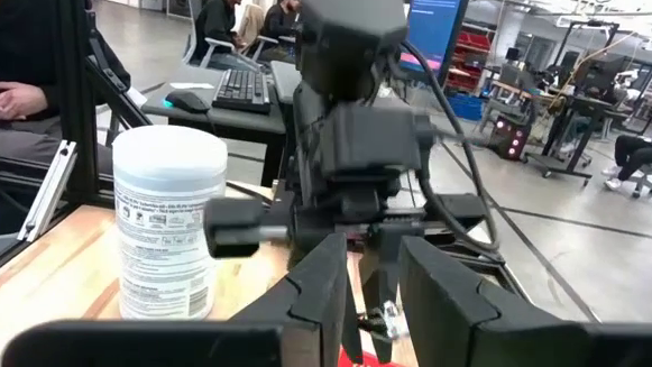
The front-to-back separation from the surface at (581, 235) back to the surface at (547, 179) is 1.31 m.
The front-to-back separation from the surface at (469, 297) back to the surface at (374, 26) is 0.14 m.
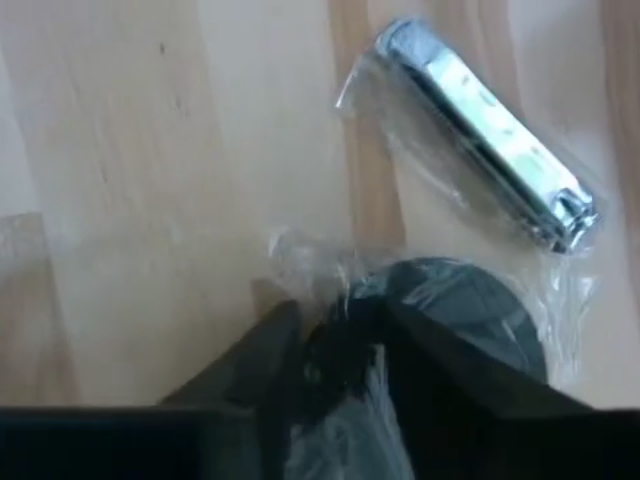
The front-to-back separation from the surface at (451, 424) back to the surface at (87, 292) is 0.02 m.
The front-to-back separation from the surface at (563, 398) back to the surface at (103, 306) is 0.03 m.
